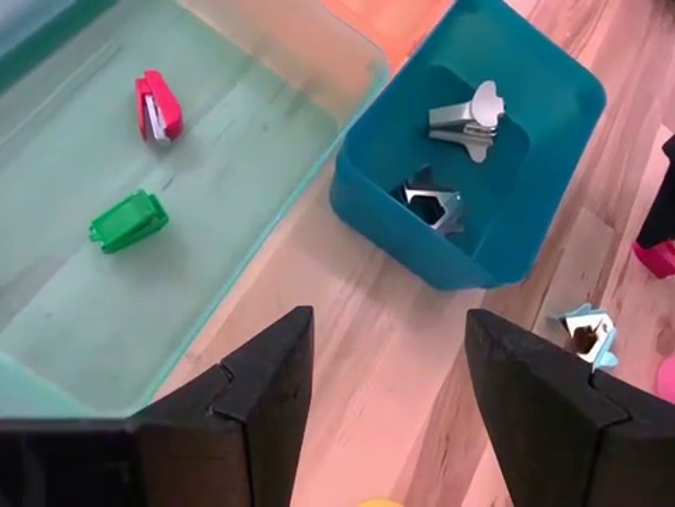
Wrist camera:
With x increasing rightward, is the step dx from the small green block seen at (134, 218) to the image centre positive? yes
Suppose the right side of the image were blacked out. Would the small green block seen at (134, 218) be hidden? no
